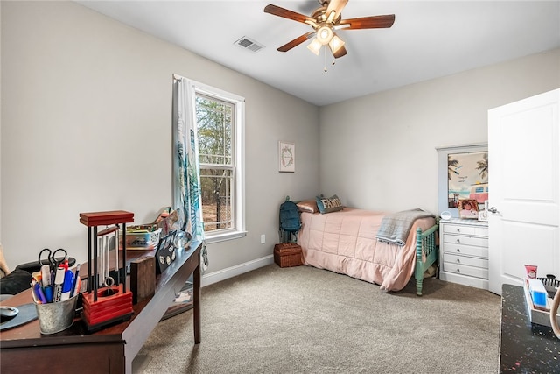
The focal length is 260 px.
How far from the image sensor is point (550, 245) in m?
2.39

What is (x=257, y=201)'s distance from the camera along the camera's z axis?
3.69 m

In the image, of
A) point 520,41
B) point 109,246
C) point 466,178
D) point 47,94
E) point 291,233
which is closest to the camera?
point 109,246

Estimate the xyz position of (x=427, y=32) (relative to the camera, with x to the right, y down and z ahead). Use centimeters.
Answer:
(140, -146, 248)

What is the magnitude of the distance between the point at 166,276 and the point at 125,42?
223 cm

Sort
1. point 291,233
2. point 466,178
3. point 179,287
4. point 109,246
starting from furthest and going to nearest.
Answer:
1. point 291,233
2. point 466,178
3. point 179,287
4. point 109,246

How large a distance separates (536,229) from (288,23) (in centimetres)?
301

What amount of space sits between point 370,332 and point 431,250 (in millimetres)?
1636

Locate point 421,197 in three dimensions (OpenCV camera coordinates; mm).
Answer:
(2017, 150, 3729)

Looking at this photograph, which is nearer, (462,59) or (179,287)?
(179,287)

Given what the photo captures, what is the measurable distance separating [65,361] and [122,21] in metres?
2.65

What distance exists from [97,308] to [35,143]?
5.79 ft

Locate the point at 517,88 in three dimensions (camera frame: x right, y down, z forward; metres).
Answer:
(2.75, -1.14, 3.03)

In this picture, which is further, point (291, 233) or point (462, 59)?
point (291, 233)

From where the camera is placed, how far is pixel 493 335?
202 cm

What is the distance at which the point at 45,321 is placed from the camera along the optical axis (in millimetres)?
736

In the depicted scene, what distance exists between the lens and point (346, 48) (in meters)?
2.80

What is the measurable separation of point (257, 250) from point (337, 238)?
112 centimetres

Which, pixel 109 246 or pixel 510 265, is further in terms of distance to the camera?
pixel 510 265

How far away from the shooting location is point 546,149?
2.42m

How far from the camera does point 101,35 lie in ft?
7.25

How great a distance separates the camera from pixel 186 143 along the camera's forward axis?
2.74m

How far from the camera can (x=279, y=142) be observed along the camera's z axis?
4.03 m
